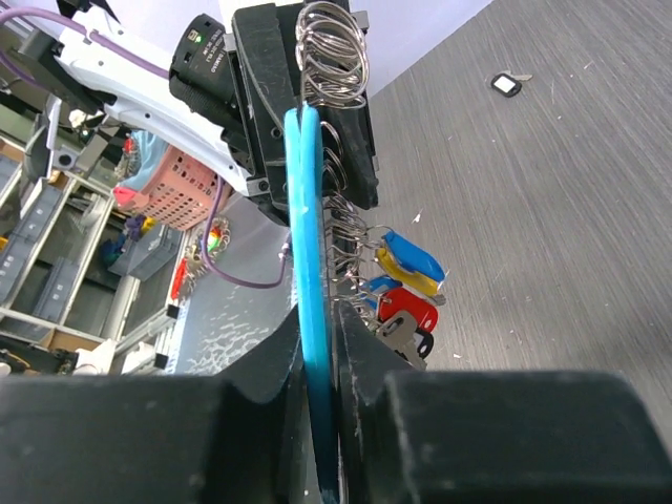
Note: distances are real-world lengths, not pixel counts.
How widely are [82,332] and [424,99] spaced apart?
13.349 ft

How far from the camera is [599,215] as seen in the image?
1.194ft

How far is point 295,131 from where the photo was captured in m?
0.094

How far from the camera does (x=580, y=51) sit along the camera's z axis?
458 mm

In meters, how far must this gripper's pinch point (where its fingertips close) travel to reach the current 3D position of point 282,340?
0.051

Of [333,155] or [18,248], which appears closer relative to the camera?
[333,155]

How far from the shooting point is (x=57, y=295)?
352.1 cm

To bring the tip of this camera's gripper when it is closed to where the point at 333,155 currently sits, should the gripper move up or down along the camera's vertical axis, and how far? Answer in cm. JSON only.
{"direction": "up", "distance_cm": 6.0}

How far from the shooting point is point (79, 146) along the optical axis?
33.77 inches

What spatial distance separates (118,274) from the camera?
4.129 m

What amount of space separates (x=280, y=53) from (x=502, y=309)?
0.305 m

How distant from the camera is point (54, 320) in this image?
11.278 feet

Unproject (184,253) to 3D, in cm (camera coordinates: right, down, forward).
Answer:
(-36.9, -0.8, 104.0)

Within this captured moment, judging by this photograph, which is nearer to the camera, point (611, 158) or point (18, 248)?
point (611, 158)

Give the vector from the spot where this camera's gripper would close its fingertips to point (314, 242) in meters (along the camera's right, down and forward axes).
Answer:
(-0.001, -0.021, -0.062)

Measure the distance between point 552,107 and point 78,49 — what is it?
0.480 m

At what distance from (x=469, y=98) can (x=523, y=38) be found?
97mm

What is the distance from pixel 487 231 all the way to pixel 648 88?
19.3 cm

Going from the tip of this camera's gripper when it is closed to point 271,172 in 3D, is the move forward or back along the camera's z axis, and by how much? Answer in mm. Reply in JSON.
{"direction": "forward", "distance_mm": 79}

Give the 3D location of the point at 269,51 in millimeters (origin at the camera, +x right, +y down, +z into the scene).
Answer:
(-30, -100, 201)

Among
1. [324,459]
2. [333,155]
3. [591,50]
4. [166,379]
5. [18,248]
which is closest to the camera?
[166,379]

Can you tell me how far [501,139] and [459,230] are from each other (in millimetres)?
123

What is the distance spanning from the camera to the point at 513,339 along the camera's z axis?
37.0 cm

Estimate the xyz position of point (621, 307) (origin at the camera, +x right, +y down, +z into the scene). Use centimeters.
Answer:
(22.9, 4.0, 32.1)

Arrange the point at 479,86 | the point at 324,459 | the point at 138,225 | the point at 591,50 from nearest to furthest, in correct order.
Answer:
the point at 324,459 < the point at 591,50 < the point at 479,86 < the point at 138,225

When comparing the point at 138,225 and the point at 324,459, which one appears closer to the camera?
the point at 324,459

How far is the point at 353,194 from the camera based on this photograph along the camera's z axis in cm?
16.9
